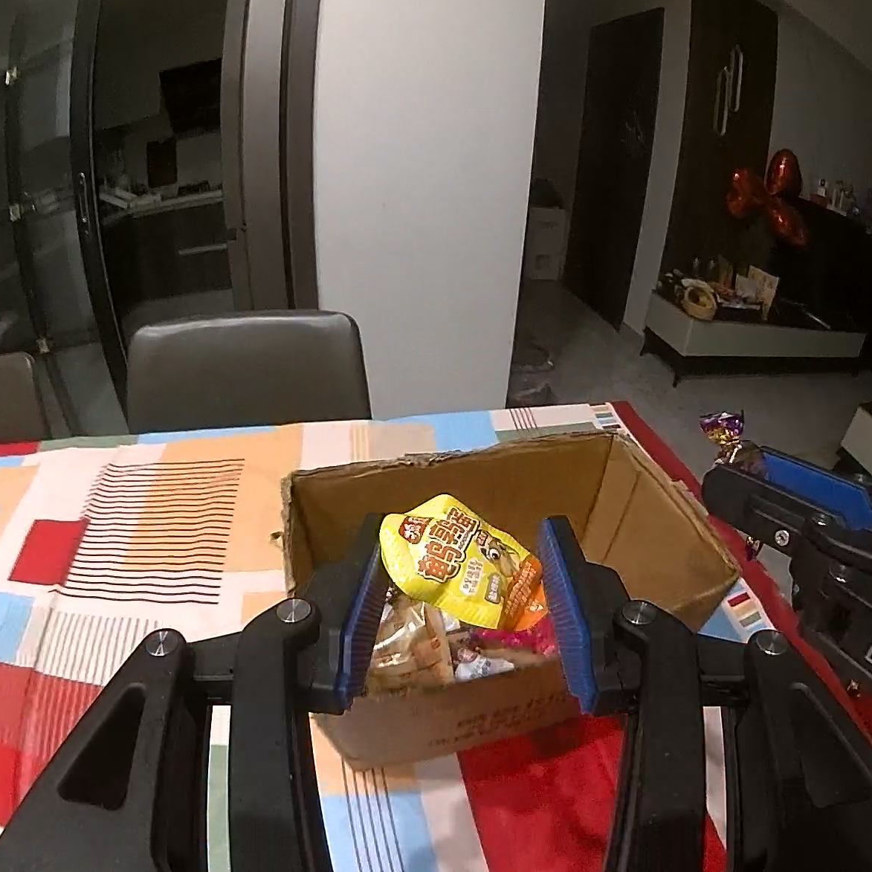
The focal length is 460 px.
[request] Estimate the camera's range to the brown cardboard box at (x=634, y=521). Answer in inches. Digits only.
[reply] 12.2
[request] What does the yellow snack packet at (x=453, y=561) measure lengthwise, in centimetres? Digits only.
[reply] 4.2
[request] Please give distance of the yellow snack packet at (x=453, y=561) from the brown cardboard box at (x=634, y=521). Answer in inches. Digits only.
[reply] 9.7
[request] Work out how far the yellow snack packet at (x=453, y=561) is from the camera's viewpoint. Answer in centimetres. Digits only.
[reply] 10.4
